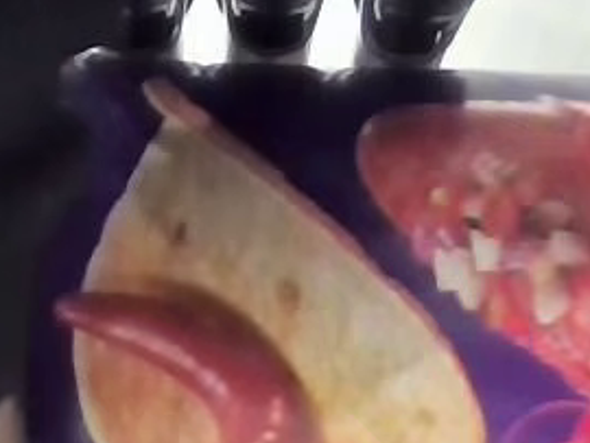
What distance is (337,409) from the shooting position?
8.1 centimetres

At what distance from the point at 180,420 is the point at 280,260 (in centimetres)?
2.3

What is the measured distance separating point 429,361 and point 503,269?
14 mm

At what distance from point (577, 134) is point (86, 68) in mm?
60

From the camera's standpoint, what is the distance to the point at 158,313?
7.6 cm

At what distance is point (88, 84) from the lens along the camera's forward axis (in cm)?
8.1

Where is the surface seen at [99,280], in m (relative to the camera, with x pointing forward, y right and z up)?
(0.076, -0.023, -0.007)

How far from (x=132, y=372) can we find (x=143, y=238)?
0.016 meters

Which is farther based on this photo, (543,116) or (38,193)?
(543,116)

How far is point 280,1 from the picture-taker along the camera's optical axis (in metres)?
0.098

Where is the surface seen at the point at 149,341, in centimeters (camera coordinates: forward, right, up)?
(7.5, -1.7, -1.4)

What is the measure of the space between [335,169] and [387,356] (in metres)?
0.023

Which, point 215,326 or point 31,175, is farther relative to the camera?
point 215,326

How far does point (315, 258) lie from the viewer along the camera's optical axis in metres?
0.082

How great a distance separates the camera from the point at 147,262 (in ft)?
0.255

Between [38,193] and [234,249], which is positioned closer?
[38,193]

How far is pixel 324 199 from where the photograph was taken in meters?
0.083

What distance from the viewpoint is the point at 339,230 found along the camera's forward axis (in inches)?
3.25

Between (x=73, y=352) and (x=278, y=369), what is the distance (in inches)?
0.97

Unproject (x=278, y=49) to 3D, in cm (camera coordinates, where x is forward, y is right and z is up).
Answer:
(11.9, -0.3, 2.9)

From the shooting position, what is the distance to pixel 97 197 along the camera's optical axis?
0.255ft
